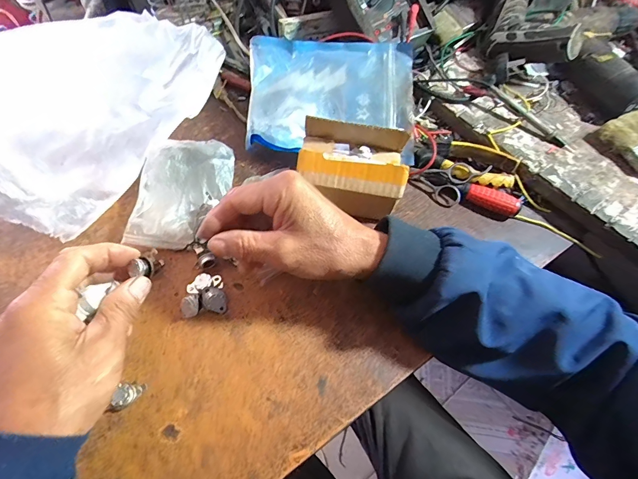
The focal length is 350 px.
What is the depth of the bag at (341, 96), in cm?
41.9
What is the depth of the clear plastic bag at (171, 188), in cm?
36.4
